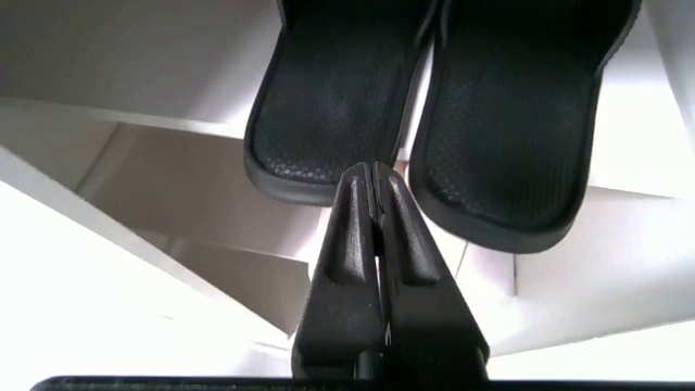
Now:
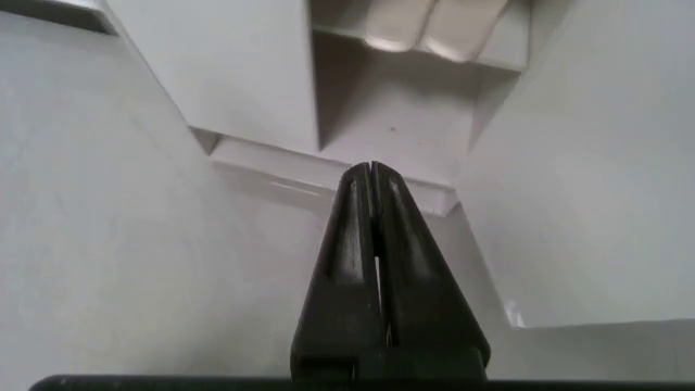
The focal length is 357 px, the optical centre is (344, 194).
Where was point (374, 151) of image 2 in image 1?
hidden
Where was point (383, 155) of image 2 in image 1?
hidden
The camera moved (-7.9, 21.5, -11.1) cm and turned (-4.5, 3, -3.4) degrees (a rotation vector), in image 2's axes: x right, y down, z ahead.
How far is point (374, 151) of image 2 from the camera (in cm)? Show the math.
Same point in image 1: hidden, so can't triangulate
Depth ~ 69.1 cm
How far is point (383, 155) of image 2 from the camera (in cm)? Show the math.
Same point in image 1: hidden, so can't triangulate
Depth ~ 68.7 cm
